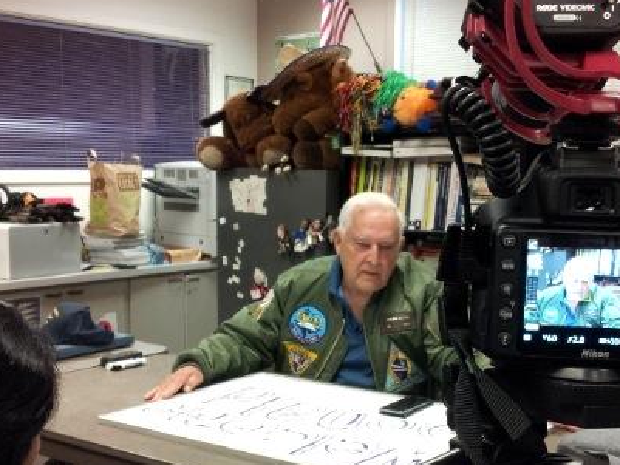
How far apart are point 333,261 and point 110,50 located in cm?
302

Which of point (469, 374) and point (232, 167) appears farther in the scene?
point (232, 167)

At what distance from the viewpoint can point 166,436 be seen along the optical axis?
5.89 ft

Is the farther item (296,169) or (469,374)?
(296,169)

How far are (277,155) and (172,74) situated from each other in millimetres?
1374

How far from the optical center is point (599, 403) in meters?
0.62

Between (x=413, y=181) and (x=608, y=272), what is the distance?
3367 mm

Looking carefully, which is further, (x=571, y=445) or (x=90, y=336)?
(x=90, y=336)

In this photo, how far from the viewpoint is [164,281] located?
4.61 metres

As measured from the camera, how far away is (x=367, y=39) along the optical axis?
17.3 ft

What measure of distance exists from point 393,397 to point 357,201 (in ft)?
2.08

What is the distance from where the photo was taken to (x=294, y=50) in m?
4.84

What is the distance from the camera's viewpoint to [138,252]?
178 inches

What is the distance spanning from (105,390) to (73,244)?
6.62 ft

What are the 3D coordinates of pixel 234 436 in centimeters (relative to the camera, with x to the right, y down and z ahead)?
(-16, 42, 176)

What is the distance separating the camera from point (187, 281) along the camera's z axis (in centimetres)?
472

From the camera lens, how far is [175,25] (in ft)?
17.2

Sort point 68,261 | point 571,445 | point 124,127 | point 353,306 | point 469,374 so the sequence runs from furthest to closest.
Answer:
point 124,127
point 68,261
point 353,306
point 571,445
point 469,374

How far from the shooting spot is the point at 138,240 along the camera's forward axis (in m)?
4.55

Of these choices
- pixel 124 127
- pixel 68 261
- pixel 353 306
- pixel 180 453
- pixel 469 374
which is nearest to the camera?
pixel 469 374

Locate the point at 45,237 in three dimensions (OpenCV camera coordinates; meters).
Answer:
(-1.22, 0.02, 3.98)

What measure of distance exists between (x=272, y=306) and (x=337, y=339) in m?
0.21

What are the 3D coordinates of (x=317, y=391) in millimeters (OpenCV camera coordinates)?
(19, 391, 2082)
